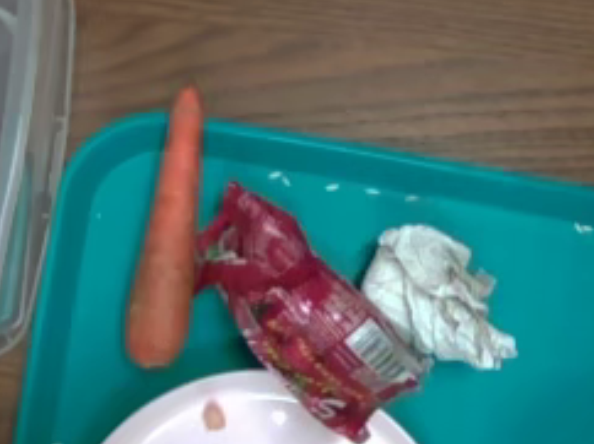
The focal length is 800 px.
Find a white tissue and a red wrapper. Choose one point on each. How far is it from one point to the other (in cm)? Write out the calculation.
White tissue: pixel (425, 293), depth ≈ 36.4 cm
Red wrapper: pixel (315, 332), depth ≈ 37.3 cm
Offset in the image plane ≈ 5.4 cm
Depth offset = 37.3 − 36.4 = 0.9 cm
Straight-line distance = √(offset in the image plane² + depth offset²) = √(5.4² + 0.9²) = 5.5 cm
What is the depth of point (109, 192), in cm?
38.0
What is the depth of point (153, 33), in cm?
39.1
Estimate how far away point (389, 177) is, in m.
0.397
